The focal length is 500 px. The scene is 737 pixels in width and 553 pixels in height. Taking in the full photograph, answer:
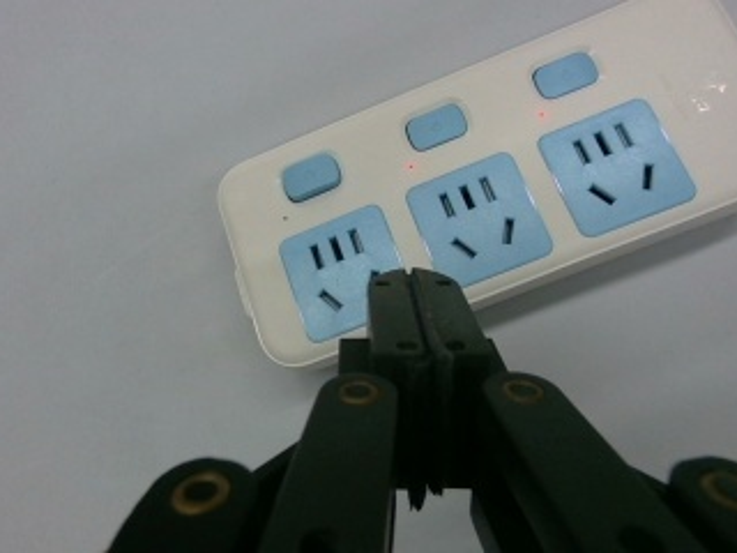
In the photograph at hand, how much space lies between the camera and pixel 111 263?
0.199 m

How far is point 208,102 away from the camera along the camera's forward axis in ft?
0.679

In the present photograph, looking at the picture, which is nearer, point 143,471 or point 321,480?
point 321,480

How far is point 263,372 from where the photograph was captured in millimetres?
180

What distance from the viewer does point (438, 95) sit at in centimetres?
15.7

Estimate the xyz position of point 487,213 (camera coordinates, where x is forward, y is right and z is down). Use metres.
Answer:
(0.147, 0.035, -0.019)

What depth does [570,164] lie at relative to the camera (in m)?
0.146

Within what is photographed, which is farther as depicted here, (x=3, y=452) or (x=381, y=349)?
(x=3, y=452)

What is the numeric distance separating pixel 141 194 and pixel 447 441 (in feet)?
0.570

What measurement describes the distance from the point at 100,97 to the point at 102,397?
128 millimetres

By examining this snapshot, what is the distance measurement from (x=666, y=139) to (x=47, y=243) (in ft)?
0.753

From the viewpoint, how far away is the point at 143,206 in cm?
20.2

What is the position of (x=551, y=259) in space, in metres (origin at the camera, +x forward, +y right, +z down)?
(0.142, 0.052, -0.005)

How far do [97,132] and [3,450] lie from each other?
133mm

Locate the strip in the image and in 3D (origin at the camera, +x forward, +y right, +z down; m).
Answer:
(523, 173), at (0.148, 0.046, -0.030)

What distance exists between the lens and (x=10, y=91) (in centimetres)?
22.6

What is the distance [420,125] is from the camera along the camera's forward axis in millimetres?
156

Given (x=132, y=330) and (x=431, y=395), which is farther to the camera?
(x=132, y=330)
